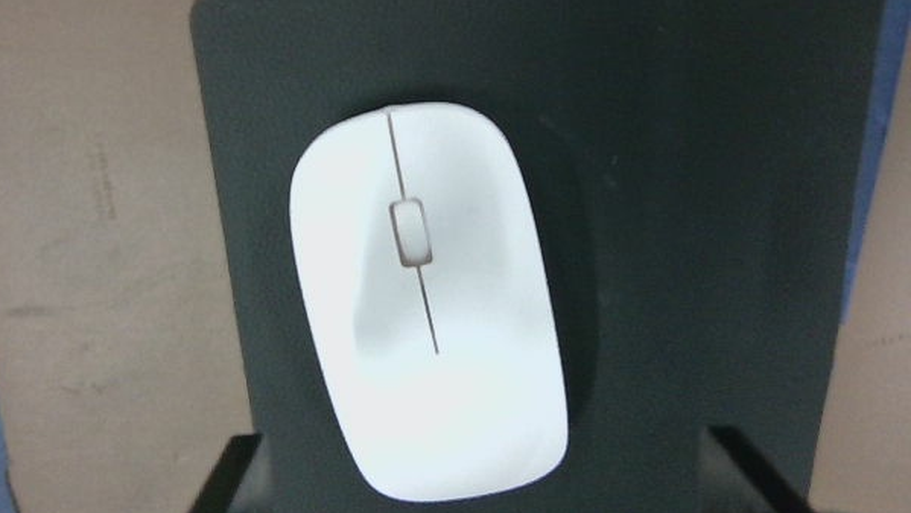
The sideways and vertical offset from the gripper's axis to the mouse near column 418, row 256 is 1.4 centimeters to the left and 4.4 centimeters up.
The axial distance from the jaws to the mouse near column 418, row 256 is 0.6 centimeters.
